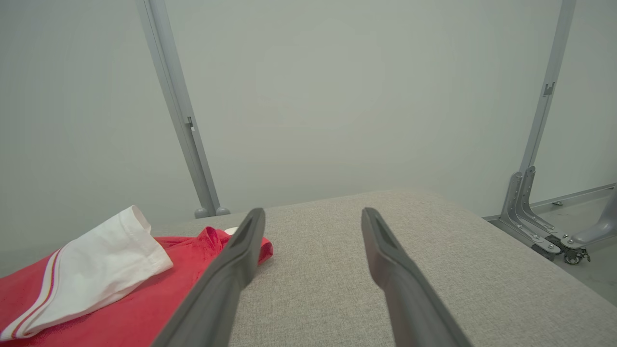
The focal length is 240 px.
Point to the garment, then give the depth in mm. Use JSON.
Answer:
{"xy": [120, 313], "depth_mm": 206}

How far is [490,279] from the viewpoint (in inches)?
9.06

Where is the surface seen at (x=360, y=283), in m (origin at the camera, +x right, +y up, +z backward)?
(0.050, -0.090, -0.234)

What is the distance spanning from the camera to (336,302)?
0.215 m

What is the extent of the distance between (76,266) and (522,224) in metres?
1.131

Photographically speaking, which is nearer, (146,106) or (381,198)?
(381,198)

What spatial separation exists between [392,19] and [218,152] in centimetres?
54.1

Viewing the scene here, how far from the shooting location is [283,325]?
19.8 cm

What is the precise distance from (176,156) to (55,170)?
1.027ft

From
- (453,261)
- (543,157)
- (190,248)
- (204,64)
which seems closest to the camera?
(453,261)

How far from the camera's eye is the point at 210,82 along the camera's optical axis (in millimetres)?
566

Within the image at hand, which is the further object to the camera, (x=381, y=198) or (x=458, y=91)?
(x=458, y=91)

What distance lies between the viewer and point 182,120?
604 millimetres

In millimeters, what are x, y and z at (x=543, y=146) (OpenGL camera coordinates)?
(744, 147, -728)

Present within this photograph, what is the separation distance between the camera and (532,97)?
2.200 ft

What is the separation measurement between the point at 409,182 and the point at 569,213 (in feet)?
2.144

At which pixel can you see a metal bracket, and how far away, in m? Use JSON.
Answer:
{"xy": [525, 207], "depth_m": 0.818}

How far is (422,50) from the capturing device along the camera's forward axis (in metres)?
0.589

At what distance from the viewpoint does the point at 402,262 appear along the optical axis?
7.6cm
